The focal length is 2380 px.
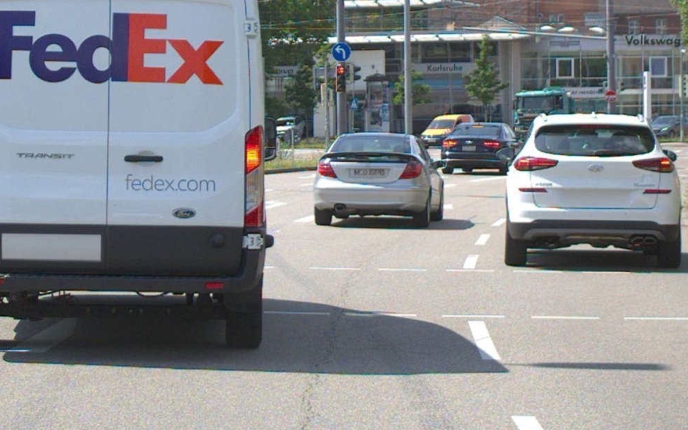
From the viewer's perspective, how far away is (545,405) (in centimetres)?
1305

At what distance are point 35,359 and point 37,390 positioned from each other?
6.05ft

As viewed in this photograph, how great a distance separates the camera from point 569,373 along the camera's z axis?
14699 millimetres

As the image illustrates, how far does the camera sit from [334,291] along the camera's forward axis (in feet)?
70.8

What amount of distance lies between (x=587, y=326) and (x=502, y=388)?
14.7 ft

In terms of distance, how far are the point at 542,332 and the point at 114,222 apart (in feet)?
14.4

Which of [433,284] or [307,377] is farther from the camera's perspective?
[433,284]

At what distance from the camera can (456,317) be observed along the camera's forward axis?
62.0 feet

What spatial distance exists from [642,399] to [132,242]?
10.4 ft

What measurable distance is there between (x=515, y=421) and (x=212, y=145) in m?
3.03

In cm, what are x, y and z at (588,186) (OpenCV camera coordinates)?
(250, -30, 2455)

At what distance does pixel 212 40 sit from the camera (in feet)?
47.2

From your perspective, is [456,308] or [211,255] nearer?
[211,255]

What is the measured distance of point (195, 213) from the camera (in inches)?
562

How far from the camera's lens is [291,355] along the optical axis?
1556 cm

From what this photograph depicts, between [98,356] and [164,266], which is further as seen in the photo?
[98,356]

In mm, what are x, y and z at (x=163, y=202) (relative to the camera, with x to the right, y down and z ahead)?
(-1081, -72, 14306)

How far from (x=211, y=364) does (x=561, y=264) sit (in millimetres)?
11832

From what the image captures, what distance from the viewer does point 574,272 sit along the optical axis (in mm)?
24980

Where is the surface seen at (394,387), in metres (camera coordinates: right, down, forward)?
(0.29, 0.99, 13.78)

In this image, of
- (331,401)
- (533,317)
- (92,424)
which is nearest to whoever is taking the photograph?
(92,424)

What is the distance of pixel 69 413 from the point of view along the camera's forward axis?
12.2 m

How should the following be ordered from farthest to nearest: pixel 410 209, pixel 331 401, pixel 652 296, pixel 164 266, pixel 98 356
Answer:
pixel 410 209 > pixel 652 296 > pixel 98 356 > pixel 164 266 > pixel 331 401
